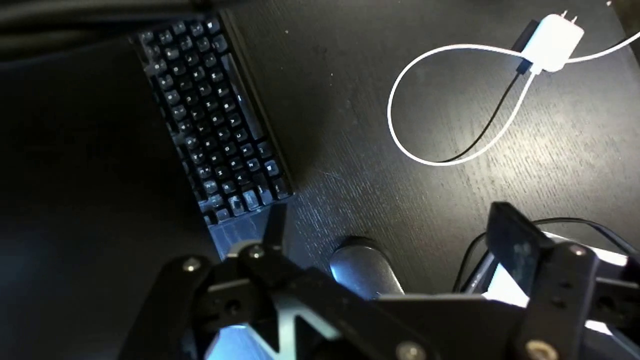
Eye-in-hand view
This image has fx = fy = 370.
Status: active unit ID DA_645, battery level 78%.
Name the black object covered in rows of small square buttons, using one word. Keyboard
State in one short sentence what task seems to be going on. A gripper is held over a dark desk with items on it, but the exact task isn't clear.
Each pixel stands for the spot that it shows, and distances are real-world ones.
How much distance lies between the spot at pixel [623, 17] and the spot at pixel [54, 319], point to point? roughly 77.5 cm
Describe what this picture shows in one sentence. A view from above a dark desk shows a black keyboard, a computer mouse, and a white charger with a looped cable, with parts of a black gripper in the foreground.
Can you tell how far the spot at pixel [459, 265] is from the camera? roughly 45.9 cm
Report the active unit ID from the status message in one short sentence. The active unit ID is DA_645.
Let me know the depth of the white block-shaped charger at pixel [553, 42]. roughly 40.4 cm
